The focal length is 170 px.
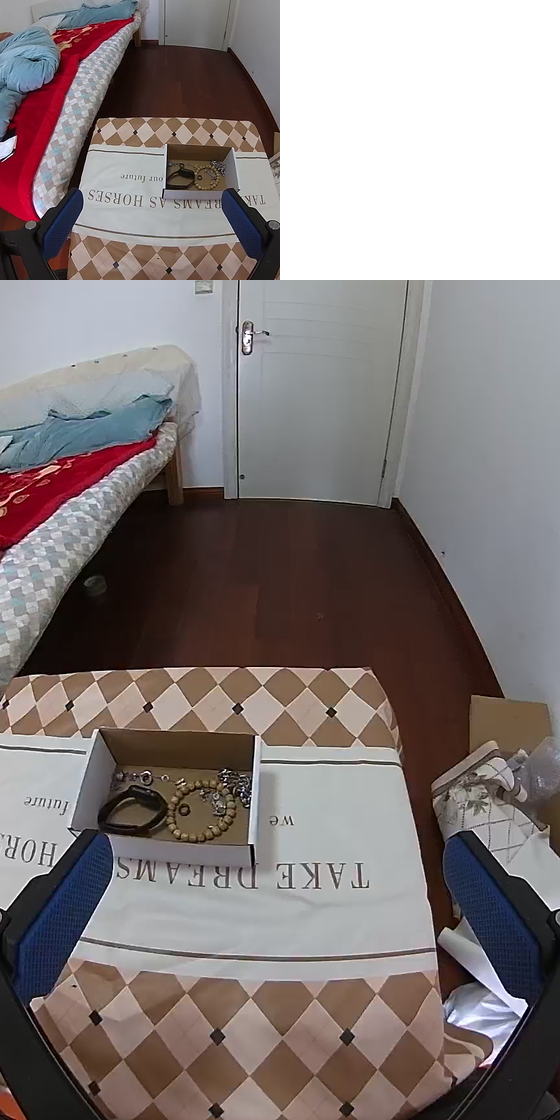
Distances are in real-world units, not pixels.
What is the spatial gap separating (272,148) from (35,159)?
137.0 centimetres

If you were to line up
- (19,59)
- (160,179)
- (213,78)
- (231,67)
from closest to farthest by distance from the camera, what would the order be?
(160,179) < (19,59) < (213,78) < (231,67)

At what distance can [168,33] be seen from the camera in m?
1.822

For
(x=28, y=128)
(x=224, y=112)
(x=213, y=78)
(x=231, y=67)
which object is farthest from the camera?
(x=231, y=67)

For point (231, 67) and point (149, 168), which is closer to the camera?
point (149, 168)

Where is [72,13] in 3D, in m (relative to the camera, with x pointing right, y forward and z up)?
(-0.848, 1.499, 1.528)

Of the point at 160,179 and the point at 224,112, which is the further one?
the point at 224,112

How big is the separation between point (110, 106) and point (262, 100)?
130.6 centimetres

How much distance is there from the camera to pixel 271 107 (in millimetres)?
1029

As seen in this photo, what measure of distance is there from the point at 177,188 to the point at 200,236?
13.5cm

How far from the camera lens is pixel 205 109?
1200 millimetres

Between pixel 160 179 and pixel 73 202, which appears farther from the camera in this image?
pixel 160 179

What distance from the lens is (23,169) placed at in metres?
0.412

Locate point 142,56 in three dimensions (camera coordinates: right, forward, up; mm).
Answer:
(22, 1773, 953)

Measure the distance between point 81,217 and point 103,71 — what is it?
0.685 metres

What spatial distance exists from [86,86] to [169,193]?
1.868 ft

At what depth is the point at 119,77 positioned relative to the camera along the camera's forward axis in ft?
5.004

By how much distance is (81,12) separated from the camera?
1405 mm

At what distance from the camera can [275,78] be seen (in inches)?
36.84

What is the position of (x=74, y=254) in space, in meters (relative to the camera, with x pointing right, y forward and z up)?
(-0.165, 0.321, -0.278)

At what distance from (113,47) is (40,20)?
5.405ft

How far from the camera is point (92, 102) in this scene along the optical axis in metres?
0.661

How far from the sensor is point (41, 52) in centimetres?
60.2
